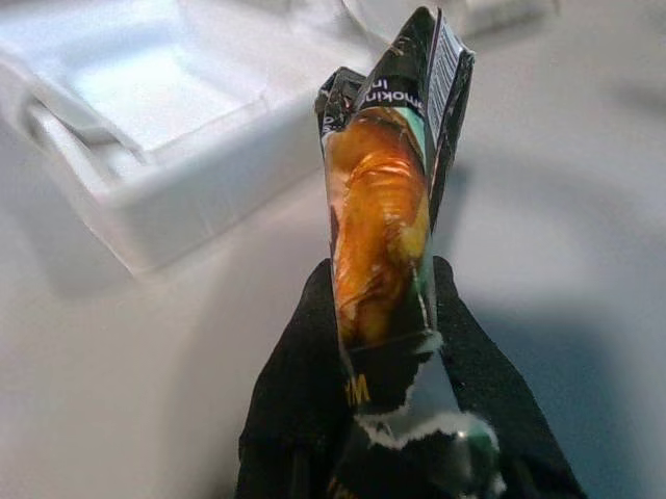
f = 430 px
nearer to lens (the point at (x=193, y=207) / the torn snack wrapper seen at (x=383, y=212)): torn snack wrapper seen at (x=383, y=212)
nearer to lens (the point at (x=360, y=110) / the point at (x=436, y=50)): point at (x=360, y=110)
nearer to lens (the point at (x=181, y=233) / the point at (x=165, y=404)): point at (x=165, y=404)
nearer to lens (the point at (x=5, y=212) / the point at (x=125, y=435)): point at (x=125, y=435)
Euclidean distance the torn snack wrapper seen at (x=383, y=212) to the point at (x=165, y=404) (millimetres): 97
